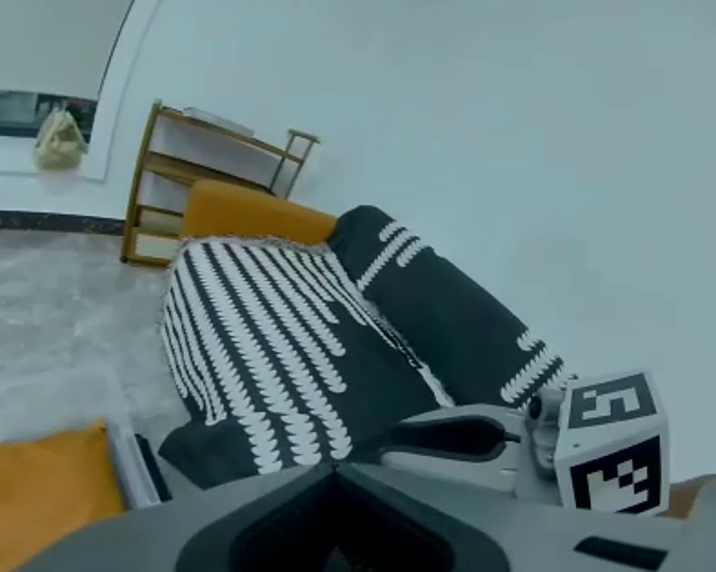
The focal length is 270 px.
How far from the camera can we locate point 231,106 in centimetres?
115.2

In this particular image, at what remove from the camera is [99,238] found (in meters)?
1.038

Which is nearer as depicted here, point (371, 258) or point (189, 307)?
point (189, 307)

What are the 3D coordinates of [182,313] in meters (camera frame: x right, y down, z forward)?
(-0.469, 0.062, 0.652)

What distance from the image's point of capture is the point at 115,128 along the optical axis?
0.884 meters

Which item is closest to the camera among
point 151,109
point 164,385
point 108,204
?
point 164,385

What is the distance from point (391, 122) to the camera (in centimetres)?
112.1

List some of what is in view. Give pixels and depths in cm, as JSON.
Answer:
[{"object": "wooden shelf", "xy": [217, 166], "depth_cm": 127.9}]

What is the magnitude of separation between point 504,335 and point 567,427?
2.131 ft

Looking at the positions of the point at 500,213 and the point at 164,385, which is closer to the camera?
the point at 164,385

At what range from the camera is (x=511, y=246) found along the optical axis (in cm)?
78.2

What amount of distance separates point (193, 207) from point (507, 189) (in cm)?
95.0

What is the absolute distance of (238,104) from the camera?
116.4 centimetres

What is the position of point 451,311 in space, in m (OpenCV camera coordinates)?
(0.281, 0.072, 0.802)

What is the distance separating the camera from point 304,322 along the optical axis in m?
0.653

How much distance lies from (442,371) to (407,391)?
0.174m

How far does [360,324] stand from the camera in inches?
31.67

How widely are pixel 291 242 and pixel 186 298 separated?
1.482 feet
